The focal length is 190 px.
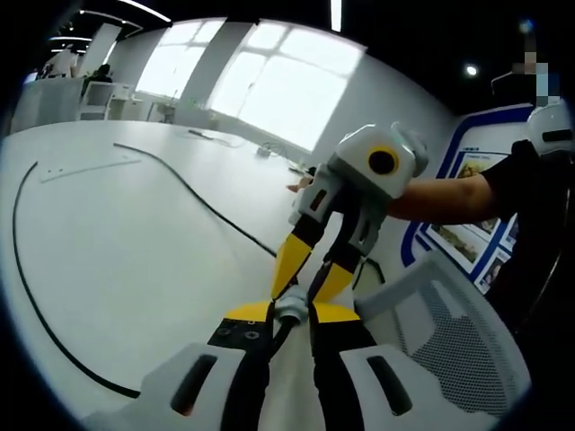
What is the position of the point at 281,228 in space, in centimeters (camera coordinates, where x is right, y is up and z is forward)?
(-2.1, -2.4, 41.8)

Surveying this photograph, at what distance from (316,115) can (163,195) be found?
7.401 ft

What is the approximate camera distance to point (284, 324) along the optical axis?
4.19 inches

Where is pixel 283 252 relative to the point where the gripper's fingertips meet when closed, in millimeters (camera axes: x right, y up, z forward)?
(-9, 33, 22)

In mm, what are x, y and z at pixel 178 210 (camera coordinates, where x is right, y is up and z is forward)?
(-193, 12, 286)

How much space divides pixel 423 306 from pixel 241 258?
0.282 meters

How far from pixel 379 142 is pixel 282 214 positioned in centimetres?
37.4

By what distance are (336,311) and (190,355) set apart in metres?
0.079

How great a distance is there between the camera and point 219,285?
0.204m

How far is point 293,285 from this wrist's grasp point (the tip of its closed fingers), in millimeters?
21

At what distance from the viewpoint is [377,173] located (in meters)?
0.155

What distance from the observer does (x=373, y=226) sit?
0.171 m

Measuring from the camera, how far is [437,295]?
19.6cm

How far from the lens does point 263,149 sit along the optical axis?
1290mm

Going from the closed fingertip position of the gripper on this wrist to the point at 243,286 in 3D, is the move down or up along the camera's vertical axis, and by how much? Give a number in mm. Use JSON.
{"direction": "down", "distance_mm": 28}

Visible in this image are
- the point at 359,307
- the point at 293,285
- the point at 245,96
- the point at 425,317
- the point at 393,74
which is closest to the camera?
the point at 293,285

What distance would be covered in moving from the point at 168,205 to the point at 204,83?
303.0cm

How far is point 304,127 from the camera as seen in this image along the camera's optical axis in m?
2.191

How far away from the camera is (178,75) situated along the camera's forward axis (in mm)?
2223

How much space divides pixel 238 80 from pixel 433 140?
277.2 centimetres

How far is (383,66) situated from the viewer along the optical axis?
64.88 inches

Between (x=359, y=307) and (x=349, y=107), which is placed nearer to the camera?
(x=359, y=307)

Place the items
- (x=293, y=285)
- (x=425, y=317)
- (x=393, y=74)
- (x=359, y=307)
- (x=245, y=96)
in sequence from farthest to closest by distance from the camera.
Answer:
(x=245, y=96), (x=393, y=74), (x=359, y=307), (x=425, y=317), (x=293, y=285)

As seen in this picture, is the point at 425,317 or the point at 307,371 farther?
the point at 425,317

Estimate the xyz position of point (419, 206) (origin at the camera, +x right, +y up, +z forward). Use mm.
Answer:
(222, 20, 276)

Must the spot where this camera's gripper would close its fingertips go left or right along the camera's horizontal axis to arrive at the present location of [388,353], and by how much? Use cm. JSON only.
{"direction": "right", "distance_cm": 3.5}
